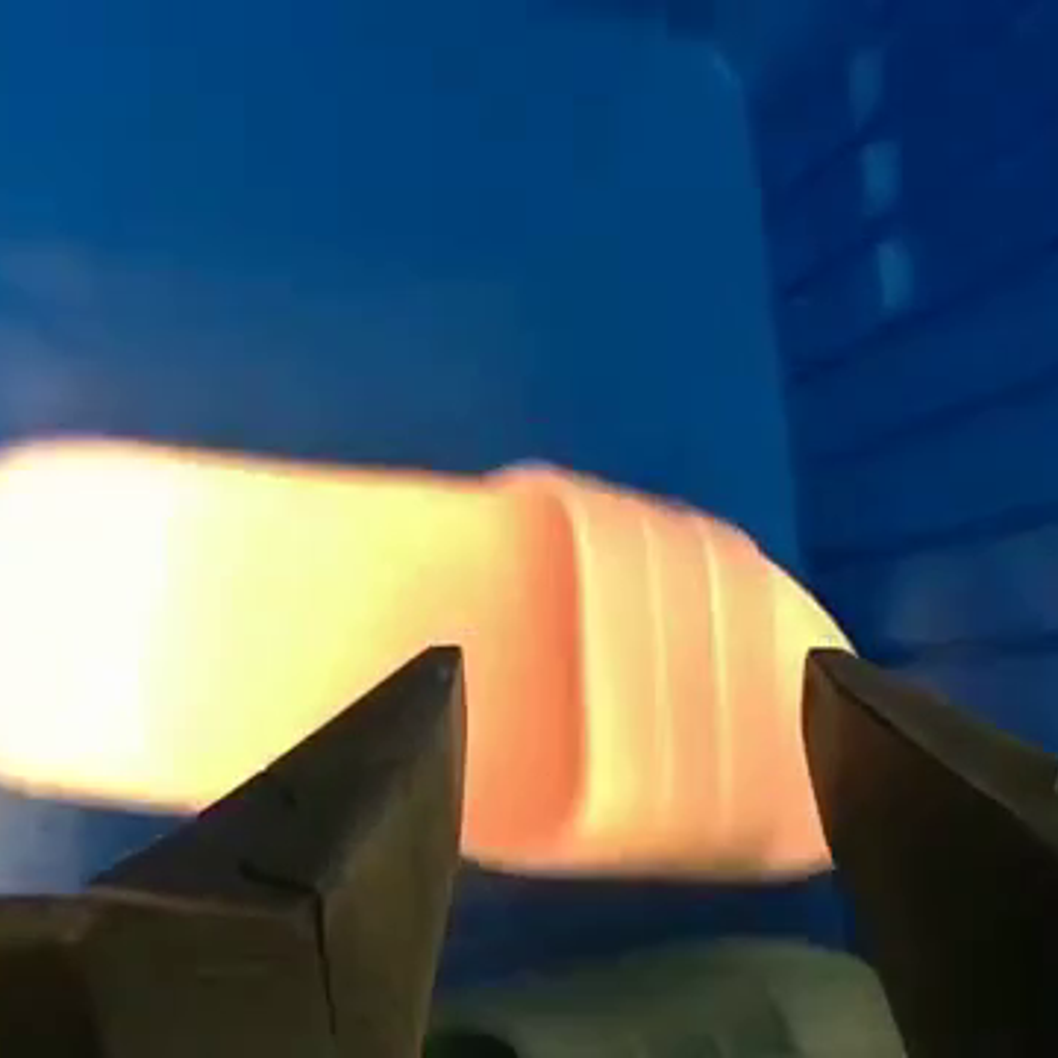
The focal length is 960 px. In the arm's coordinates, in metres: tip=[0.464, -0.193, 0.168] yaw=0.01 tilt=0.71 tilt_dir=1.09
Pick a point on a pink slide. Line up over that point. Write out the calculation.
Pink slide: at (339, 633)
Where the gripper would land: (387, 729)
Offset right in the picture ≈ -0.017 m
Offset up in the picture ≈ 0.021 m
Picture right, in the arm's axes = (cos(yaw), sin(yaw)) = (cos(0.01), sin(0.01)) = (1.000, 0.010)
Picture up, in the arm's axes = (-sin(yaw), cos(yaw)) = (-0.010, 1.000)
Move = offset right × picture right + offset up × picture up = -0.017 × (1.000, 0.010) + 0.021 × (-0.010, 1.000) = (-0.017, 0.021) m
New position = tip + move = (0.464, -0.193) + (-0.017, 0.021) = (0.447, -0.172) m
Distance to move = √((-0.017)² + 0.021²) = 0.027 m
Lined up before moving (within 0.02 m)? 0.027 ≥ 0.02, so no
